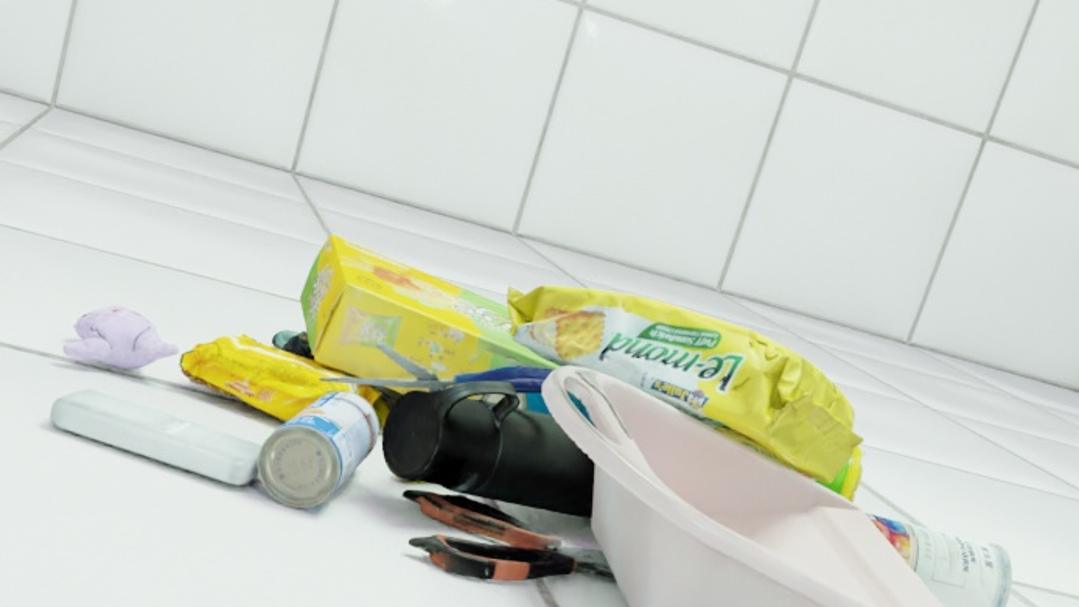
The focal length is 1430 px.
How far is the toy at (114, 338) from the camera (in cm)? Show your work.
Edges: (74, 328), (177, 352)
Actual size parallel to the image plane ≈ 8.1 cm
Size in the image = √((177 - 74)² + (352 - 328)²) = 106 px
Distance = focal length × actual size / size in the image = 1430 × 8.1 / 106 = 109.3 cm
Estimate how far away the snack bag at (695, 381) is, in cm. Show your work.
Edges: (509, 291), (862, 456)
Actual size parallel to the image plane ≈ 28.0 cm
Size in the image = √((862 - 509)² + (456 - 291)²) = 390 px
Distance = focal length × actual size / size in the image = 1430 × 28.0 / 390 = 102.7 cm
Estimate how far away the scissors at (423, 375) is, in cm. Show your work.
Edges: (323, 380), (550, 367)
Actual size parallel to the image plane ≈ 15.4 cm
Size in the image = √((550 - 323)² + (380 - 367)²) = 227 px
Distance = focal length × actual size / size in the image = 1430 × 15.4 / 227 = 97.0 cm
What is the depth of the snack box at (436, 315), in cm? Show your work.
Edges: (309, 269), (552, 366)
Actual size parallel to the image plane ≈ 21.7 cm
Size in the image = √((552 - 309)² + (366 - 269)²) = 262 px
Distance = focal length × actual size / size in the image = 1430 × 21.7 / 262 = 118.4 cm
